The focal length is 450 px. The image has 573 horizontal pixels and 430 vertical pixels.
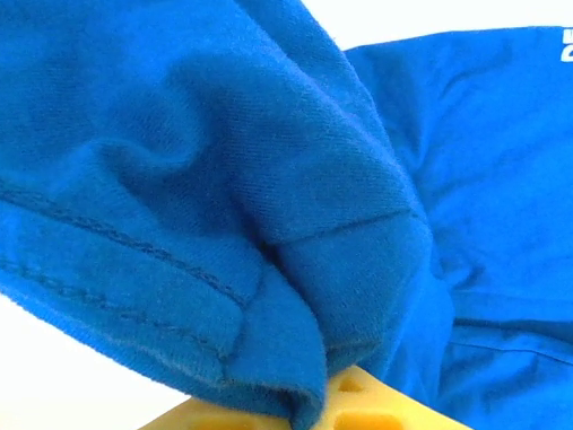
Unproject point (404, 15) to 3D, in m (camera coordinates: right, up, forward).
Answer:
(0.054, 0.092, 0.205)

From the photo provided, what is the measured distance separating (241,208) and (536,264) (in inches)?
6.47

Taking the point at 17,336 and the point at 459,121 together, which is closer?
the point at 459,121

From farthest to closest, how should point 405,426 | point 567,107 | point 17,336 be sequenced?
point 17,336, point 567,107, point 405,426

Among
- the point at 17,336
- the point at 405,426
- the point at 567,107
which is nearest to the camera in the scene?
the point at 405,426

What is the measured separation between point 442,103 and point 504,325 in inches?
4.16

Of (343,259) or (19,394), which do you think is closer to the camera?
(343,259)

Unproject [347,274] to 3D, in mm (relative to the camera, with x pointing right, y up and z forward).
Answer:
(11, -10, 77)

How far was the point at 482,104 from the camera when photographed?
19.2cm

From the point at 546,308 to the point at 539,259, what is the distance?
0.90 inches

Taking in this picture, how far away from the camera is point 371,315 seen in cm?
7.7

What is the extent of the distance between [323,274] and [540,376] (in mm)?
172

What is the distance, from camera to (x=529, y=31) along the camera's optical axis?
0.182 meters

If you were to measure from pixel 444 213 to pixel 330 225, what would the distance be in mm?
139

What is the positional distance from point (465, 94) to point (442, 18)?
0.037 metres

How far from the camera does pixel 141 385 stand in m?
0.287

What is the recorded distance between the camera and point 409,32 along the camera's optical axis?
0.205 meters

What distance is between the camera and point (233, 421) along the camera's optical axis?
2.79 inches

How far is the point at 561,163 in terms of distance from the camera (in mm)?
184

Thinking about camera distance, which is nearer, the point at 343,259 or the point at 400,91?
the point at 343,259

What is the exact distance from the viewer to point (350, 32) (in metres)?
0.215

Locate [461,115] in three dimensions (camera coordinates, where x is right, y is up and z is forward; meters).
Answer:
(0.077, 0.044, 0.195)

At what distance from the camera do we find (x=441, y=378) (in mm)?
210
